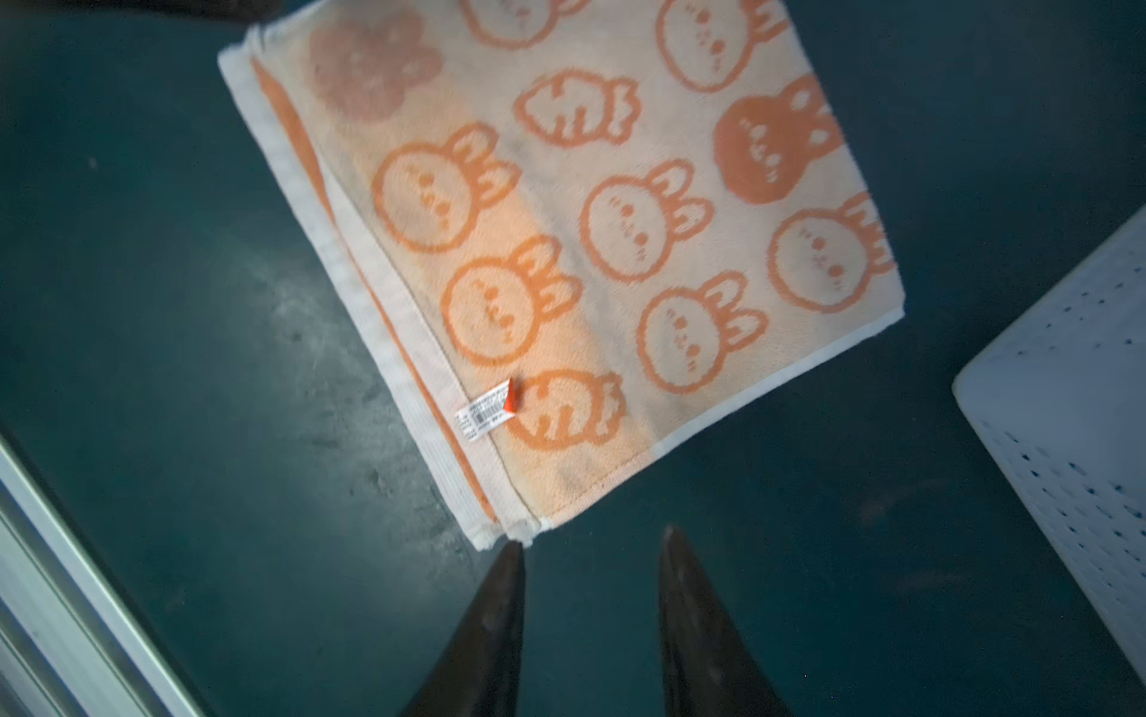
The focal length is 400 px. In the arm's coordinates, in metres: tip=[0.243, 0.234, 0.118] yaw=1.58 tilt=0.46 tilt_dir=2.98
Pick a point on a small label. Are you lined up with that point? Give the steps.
Small label: at (487, 416)
Spot straight below the gripper: (550, 443)
Offset right in the image ~ -0.031 m
Offset up in the image ~ 0.013 m
Image right, in the arm's axes = (cos(yaw), sin(yaw)) = (cos(1.58), sin(1.58)) = (-0.009, 1.000)
Image up, in the arm's axes = (-sin(yaw), cos(yaw)) = (-1.000, -0.009)
Move = offset right * image right + offset up * image up = -0.031 * (-0.009, 1.000) + 0.013 * (-1.000, -0.009) = (-0.013, -0.031) m
Goal = tip + move = (0.243, 0.234) + (-0.013, -0.031) = (0.230, 0.203) m
Distance to move = sqrt((-0.013)**2 + (-0.031)**2) = 0.034 m
Lined up (within 0.02 m)? 0.034 >= 0.02, so no
